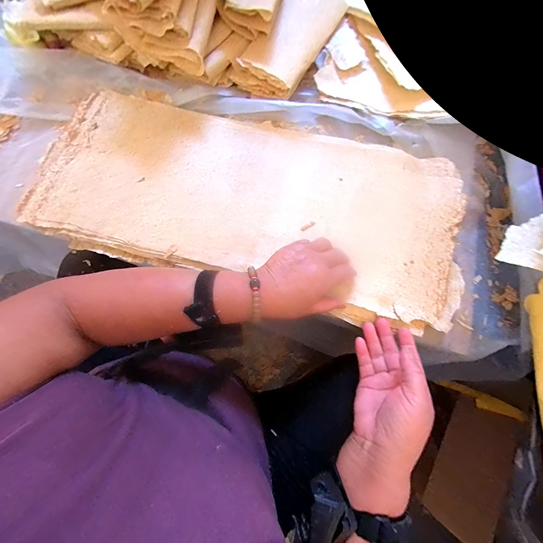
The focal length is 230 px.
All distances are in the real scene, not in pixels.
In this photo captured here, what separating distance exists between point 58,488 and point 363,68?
0.70 meters

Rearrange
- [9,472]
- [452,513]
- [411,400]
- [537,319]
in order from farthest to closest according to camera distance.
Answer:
[452,513]
[537,319]
[411,400]
[9,472]

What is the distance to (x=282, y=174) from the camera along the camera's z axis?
40.9 centimetres

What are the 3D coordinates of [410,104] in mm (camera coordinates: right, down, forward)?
(247, -297, 417)

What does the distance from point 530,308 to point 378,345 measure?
0.727 feet

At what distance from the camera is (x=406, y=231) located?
381mm

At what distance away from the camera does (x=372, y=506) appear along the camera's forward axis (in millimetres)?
227

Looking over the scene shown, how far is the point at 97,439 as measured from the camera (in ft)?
0.61

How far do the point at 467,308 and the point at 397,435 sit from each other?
25.7cm

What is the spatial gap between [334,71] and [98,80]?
1.513ft

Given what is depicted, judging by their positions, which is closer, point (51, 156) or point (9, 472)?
point (9, 472)

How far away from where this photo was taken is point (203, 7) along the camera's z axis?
1.256 feet

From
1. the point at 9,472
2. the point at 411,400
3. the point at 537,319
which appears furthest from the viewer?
the point at 537,319

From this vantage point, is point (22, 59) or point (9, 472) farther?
point (22, 59)

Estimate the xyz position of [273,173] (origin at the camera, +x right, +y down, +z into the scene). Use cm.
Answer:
(0.4, -17.1, 40.9)

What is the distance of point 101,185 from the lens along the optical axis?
39.6 cm

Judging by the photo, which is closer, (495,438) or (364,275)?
(364,275)

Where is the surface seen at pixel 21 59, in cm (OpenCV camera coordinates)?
(-45.5, -38.6, 42.7)

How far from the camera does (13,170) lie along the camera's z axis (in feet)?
1.38

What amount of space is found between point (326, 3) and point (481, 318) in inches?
25.46

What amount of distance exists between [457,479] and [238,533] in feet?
2.26

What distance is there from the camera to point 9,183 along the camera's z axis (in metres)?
0.41

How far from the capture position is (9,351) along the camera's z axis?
7.78 inches
